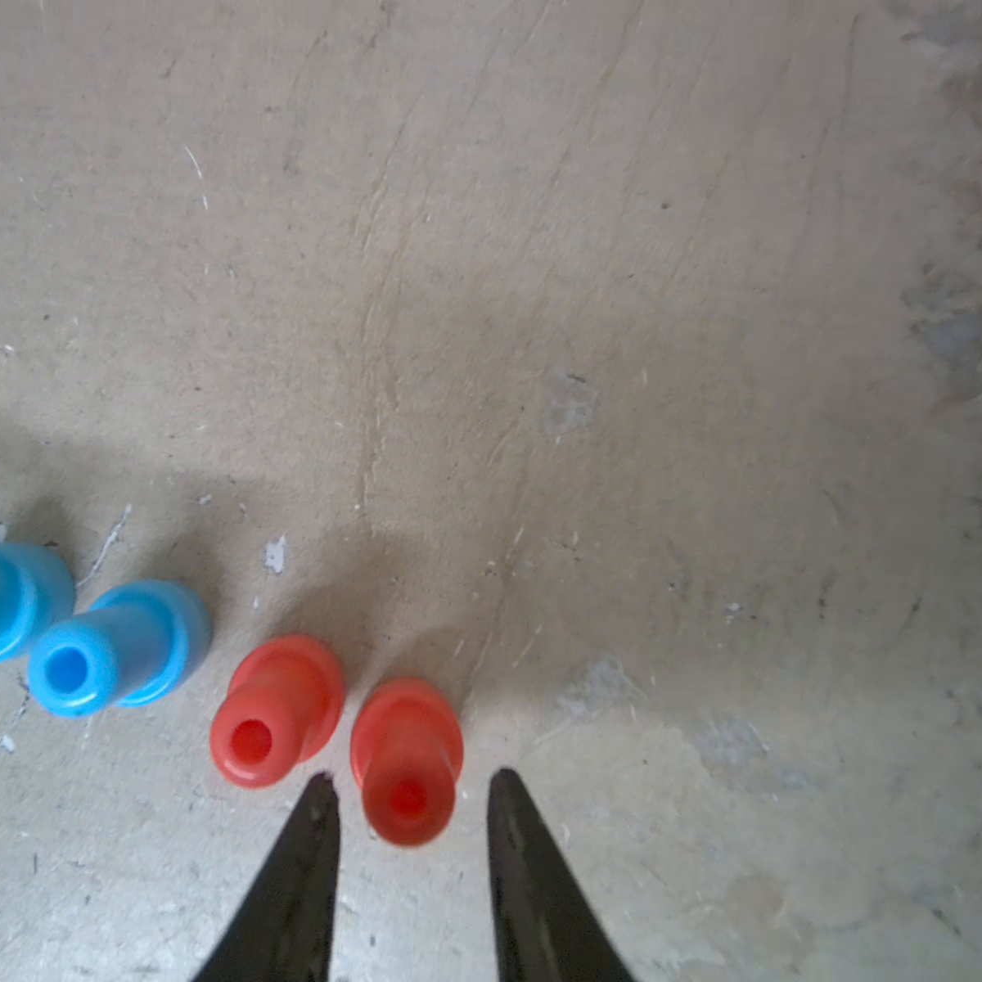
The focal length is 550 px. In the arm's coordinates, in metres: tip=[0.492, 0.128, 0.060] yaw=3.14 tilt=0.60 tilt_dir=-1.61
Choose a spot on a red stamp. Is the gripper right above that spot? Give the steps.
Red stamp: pixel (404, 766)
Going straight down, the gripper lands at: (412, 791)
Error right in the picture ~ -0.001 m
Error up in the picture ~ 0.004 m
Picture right, in the arm's axes = (cos(yaw), sin(yaw)) = (cos(3.14), sin(3.14)) = (-1.000, 0.002)
Picture up, in the arm's axes = (-sin(yaw), cos(yaw)) = (-0.002, -1.000)
Move = error right * picture right + error up * picture up = -0.001 * (-1.000, 0.002) + 0.004 * (-0.002, -1.000) = (0.001, -0.004) m
New position = tip + move = (0.492, 0.128) + (0.001, -0.004) = (0.493, 0.124) m
Distance to move = sqrt(0.001**2 + (-0.004)**2) = 0.004 m
Lined up (within 0.02 m)? 0.004 < 0.02, so yes
